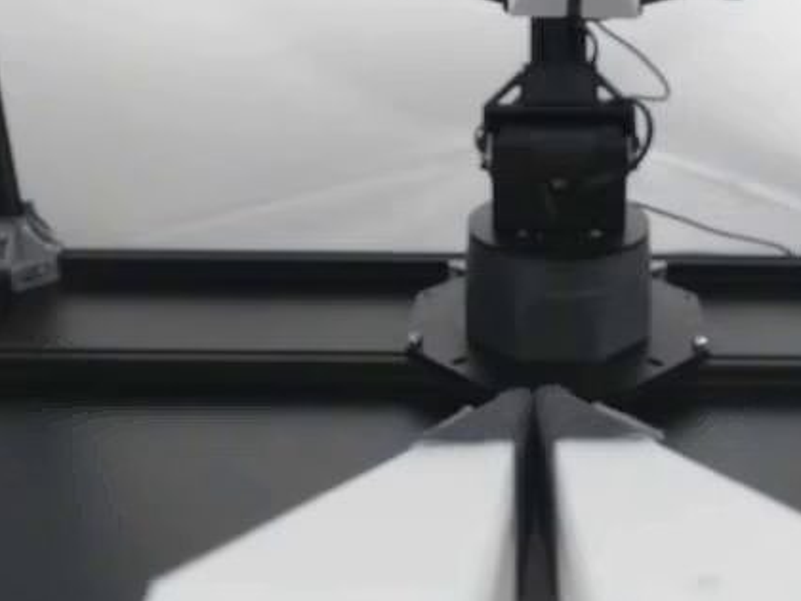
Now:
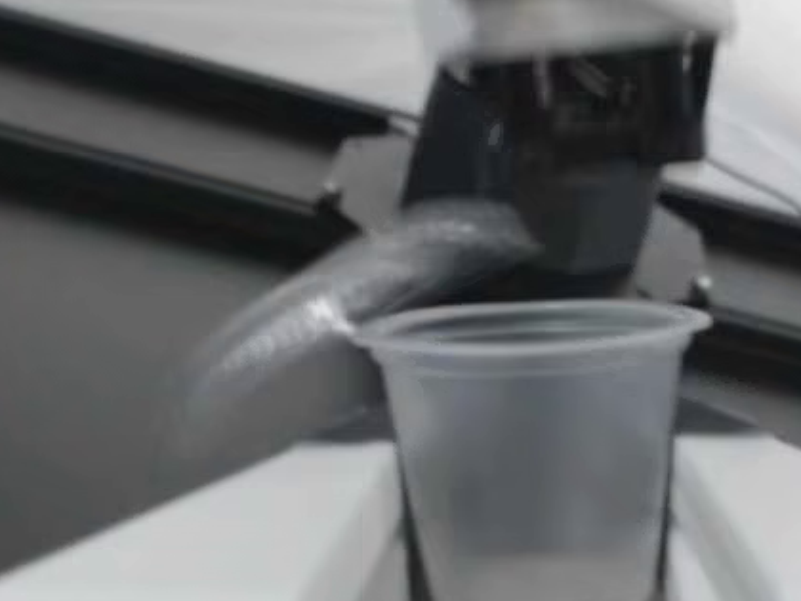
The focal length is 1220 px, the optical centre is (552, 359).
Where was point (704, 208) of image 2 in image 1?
[705, 269]
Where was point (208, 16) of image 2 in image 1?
[293, 210]
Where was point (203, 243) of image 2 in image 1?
[333, 403]
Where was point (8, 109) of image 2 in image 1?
[173, 335]
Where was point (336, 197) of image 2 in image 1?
[419, 344]
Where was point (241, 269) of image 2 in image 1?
[364, 417]
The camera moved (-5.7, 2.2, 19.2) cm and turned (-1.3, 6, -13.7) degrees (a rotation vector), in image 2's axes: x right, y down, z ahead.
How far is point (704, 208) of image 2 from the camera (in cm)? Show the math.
In image 1: (705, 269)
Lens distortion: small
Corrected for the turn = (705, 269) rotated by (1.3, -6, 13.7) degrees = (598, 266)
Disparity in x = 598 - 704 = -106 px
Pixels from centre = 598 - 552 = 46 px
Depth = (focal length * move right - pixels from centre * move ahead) / disparity = (1220 * (-5.7) - 46 * 19.2) / (-106) = (-6954 - 883.2) / (-106) = -7837.2 / (-106) = 73.9 cm
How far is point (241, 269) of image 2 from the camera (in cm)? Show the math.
In image 1: (364, 417)
Lens distortion: small
Corrected for the turn = (364, 417) rotated by (1.3, -6, 13.7) degrees = (227, 328)
Disparity in y = 328 - 269 = 59 px
Pixels from centre = 328 - 359 = -31 px
Depth = (focal length * move down - pixels from centre * move ahead) / disparity = (1220 * 2.2 - (-31) * 19.2) / 59 = (2684 - (-595.2)) / 59 = 3279.2 / 59 = 55.6 cm
